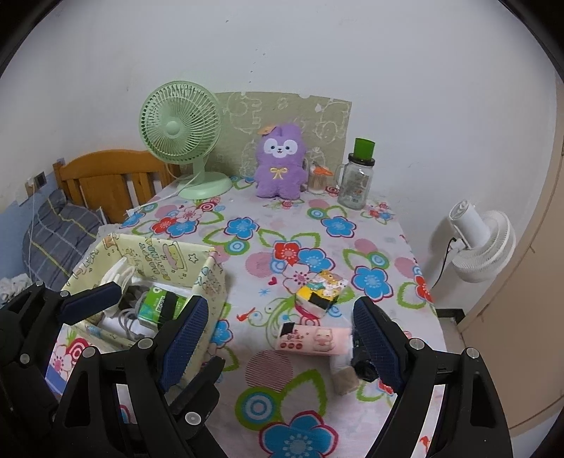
The physical width of the yellow cartoon tissue pack at pixel (x=320, y=293) comes out to 5.1 centimeters.
The photo places the pink tissue pack at pixel (x=320, y=341) at a depth of 24.8 centimeters.
